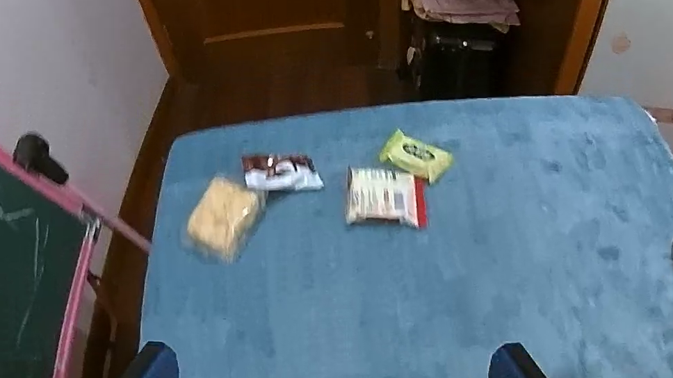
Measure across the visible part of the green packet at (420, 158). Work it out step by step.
True size ≈ 7.3 cm
Edges: (386, 143), (446, 170)
Size in pixels = sqrt((446 - 386)^2 + (170 - 143)^2) = 66 px
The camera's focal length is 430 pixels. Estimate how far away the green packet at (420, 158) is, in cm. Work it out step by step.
Distance = focal length * true size / size in pixels = 430 * 7.3 / 66 = 47.6 cm
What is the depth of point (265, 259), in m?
0.422
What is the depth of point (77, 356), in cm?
95.9
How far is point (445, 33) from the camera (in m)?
1.042
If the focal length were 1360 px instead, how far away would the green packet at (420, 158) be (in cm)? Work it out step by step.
Distance = focal length * true size / size in pixels = 1360 * 7.3 / 66 = 150.4 cm
